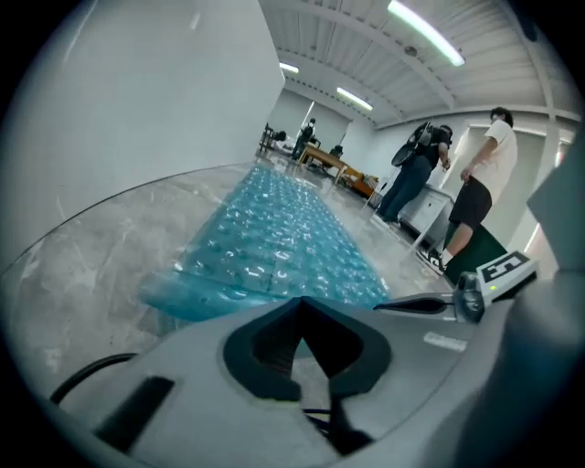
How far is the point at (366,141) from me, looking through this camera? A rough figure will do.
Around 177 inches.
For this image, determine the depth of the point at (235,157). A rough figure will do.
Around 24 inches.
How much larger is the depth of the point at (345,114) than that of the point at (329,253)? A rough figure will do.
Around 152 inches.
